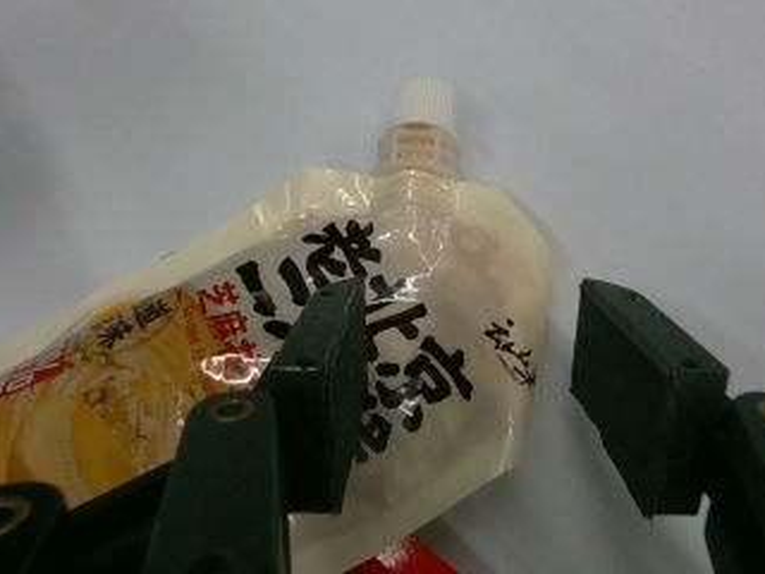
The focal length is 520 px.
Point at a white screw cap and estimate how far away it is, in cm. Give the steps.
Position in the image: (424, 106)
Edge pixels: (395, 99), (454, 107)
Span in pixels = √((454 - 395)² + (107 - 99)²) = 60 px
Physical span ≈ 1.6 cm
Depth = focal length · physical span / span in pixels = 520 · 1.6 / 60 = 13.9 cm
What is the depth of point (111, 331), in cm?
11.6
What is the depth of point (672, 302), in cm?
12.3
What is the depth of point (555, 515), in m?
0.11
